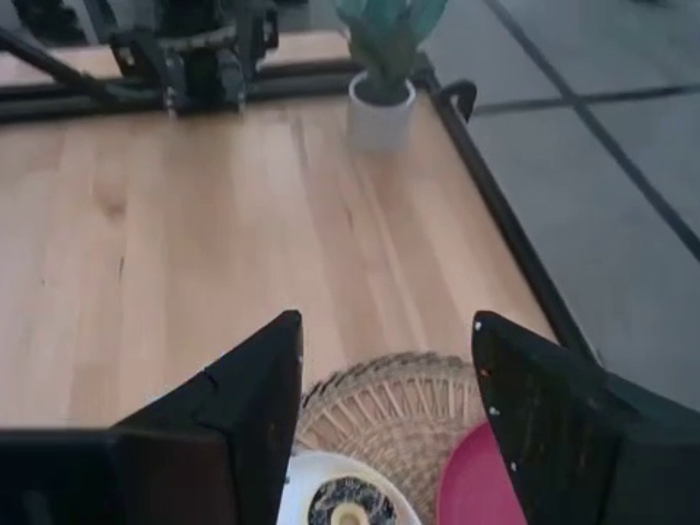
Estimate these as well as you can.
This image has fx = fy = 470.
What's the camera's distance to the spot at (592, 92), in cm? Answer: 236.2cm
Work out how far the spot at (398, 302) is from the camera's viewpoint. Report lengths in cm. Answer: 56.0cm
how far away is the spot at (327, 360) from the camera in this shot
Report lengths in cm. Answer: 50.9cm
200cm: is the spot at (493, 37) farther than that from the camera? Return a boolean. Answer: true
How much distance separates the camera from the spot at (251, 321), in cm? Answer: 52.8cm
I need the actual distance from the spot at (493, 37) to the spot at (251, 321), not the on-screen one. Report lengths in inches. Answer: 103.1in
